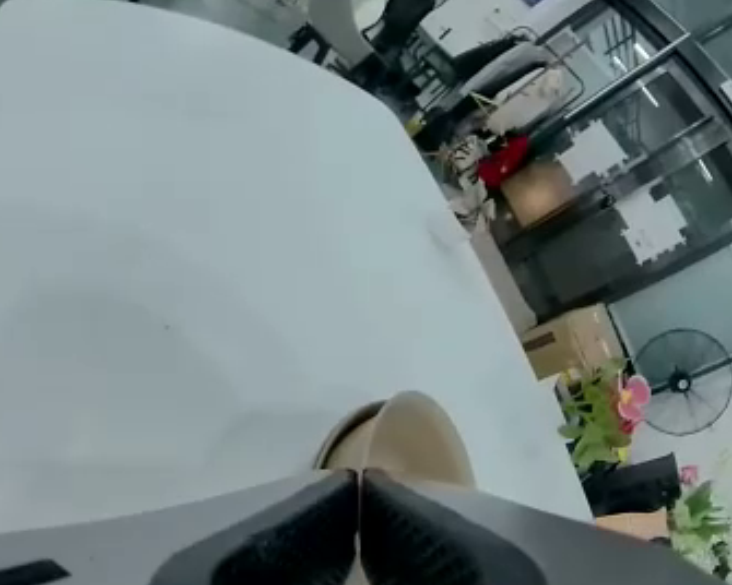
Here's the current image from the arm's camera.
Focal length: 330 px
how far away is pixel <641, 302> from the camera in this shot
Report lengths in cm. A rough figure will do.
265 cm
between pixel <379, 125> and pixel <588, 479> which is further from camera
Pixel <588, 479>
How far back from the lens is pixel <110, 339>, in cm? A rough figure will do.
15 cm
